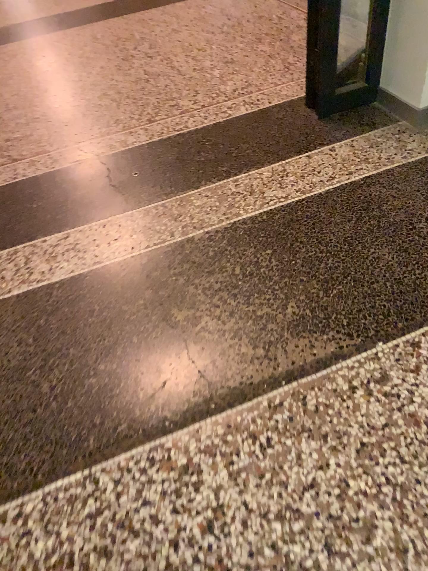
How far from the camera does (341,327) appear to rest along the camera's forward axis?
1426 mm

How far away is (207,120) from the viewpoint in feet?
8.23

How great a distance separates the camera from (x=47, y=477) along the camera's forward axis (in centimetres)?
121

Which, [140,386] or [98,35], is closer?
[140,386]

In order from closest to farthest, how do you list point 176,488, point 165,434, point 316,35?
point 176,488, point 165,434, point 316,35

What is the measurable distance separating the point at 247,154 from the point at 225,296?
908 millimetres

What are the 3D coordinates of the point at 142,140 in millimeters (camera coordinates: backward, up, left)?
(-2430, 712, 361)

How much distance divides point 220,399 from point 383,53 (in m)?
1.80

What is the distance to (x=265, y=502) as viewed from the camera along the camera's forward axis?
3.65 ft

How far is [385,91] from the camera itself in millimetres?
2275

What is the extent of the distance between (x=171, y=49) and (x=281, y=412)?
2.89 metres

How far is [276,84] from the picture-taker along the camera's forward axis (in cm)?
273

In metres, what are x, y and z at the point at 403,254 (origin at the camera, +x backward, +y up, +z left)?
(-1.61, 0.09, -0.65)

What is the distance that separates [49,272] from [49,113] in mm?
1448

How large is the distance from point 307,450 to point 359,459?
0.12 metres

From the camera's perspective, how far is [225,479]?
116cm

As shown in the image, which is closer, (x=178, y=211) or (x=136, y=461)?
(x=136, y=461)

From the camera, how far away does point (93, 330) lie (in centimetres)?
154

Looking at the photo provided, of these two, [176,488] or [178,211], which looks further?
[178,211]

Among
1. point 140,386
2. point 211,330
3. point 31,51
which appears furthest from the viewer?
point 31,51

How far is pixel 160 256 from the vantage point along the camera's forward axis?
5.77 feet

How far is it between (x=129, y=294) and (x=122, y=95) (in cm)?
171

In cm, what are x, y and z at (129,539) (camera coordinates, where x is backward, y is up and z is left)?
(-108, -59, 19)
